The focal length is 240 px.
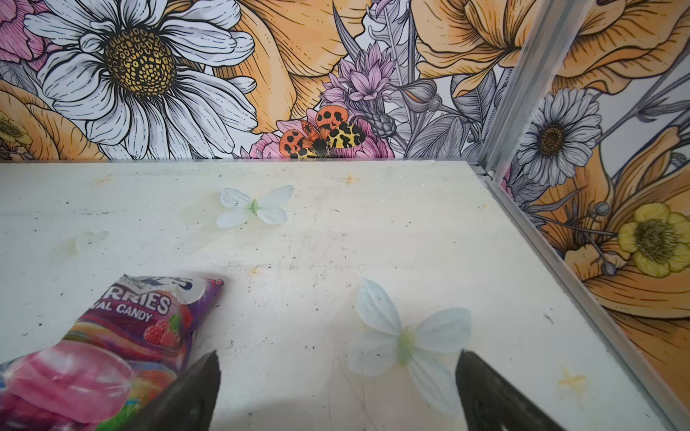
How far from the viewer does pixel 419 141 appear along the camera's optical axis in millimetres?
437

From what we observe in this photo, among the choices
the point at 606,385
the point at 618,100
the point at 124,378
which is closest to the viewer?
the point at 124,378

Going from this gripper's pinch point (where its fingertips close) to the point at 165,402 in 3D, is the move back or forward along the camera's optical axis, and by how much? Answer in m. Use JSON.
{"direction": "back", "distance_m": 0.026}

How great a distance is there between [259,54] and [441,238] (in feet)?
1.136

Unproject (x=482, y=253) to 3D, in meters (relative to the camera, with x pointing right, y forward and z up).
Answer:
(0.162, 0.272, -0.026)

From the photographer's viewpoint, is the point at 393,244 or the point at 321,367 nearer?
the point at 321,367

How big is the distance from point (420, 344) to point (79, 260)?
361 millimetres

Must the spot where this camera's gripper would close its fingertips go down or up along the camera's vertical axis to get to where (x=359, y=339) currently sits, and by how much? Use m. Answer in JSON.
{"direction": "down", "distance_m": 0.038}

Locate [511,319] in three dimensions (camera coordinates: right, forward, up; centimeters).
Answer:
(15.6, 21.8, -7.7)

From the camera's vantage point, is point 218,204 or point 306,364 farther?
point 218,204

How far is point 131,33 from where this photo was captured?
32.9cm

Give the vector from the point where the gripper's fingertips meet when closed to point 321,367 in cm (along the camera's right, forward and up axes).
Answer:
(-1.2, 9.5, -5.2)

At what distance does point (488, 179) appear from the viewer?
0.406 m

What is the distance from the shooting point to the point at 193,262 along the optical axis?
260 mm

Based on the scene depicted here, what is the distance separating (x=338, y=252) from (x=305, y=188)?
126 mm

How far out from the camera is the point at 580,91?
303 millimetres

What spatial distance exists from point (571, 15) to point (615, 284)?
0.306 meters

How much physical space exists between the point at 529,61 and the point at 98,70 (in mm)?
624

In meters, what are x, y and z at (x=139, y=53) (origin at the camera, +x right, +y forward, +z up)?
(-0.282, 0.343, 0.233)

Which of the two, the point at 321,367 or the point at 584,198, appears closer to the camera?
the point at 321,367

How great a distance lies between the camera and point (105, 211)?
12.53 inches

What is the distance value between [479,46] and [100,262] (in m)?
0.544

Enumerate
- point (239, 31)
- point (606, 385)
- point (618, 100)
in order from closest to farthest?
point (606, 385)
point (618, 100)
point (239, 31)

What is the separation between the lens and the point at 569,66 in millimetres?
316

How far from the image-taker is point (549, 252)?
1.074 feet

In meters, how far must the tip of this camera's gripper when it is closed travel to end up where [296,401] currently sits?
0.108

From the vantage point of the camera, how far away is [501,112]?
0.395m
